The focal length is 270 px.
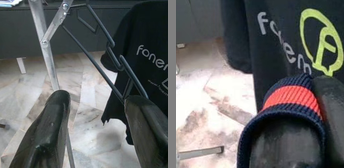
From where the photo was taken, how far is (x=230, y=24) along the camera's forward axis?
0.424m

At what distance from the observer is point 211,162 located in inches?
36.49

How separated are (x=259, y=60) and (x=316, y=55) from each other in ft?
0.479

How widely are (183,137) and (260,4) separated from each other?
0.811m

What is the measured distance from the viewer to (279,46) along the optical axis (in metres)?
0.365

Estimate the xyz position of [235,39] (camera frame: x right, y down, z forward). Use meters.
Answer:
(-0.038, -0.070, 0.436)

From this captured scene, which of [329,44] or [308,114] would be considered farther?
[329,44]

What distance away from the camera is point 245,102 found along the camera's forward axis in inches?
44.23

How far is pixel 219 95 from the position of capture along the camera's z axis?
46.54 inches

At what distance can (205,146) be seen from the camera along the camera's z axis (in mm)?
982

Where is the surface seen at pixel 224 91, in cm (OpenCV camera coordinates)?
(-15.6, 3.7, 119.4)

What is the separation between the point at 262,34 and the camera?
380mm

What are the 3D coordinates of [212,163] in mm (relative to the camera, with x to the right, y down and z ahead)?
(-168, 281, 924)

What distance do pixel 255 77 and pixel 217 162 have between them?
576 millimetres

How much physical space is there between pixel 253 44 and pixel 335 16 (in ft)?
0.615

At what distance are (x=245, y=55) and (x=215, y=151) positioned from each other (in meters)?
0.540

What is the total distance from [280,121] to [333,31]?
0.666ft

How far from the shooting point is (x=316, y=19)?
0.845 feet

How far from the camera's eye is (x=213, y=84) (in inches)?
48.88
